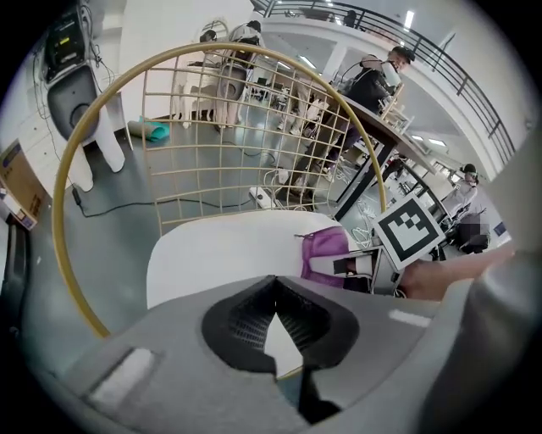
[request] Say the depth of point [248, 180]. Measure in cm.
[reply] 99.8 cm
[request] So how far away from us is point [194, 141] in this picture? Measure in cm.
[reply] 112.3 cm
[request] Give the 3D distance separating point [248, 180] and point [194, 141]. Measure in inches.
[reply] 32.0 in
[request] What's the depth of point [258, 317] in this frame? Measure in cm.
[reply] 8.0 cm
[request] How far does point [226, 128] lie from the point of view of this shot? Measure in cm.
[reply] 151.9 cm
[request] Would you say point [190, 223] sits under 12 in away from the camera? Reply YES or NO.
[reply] YES
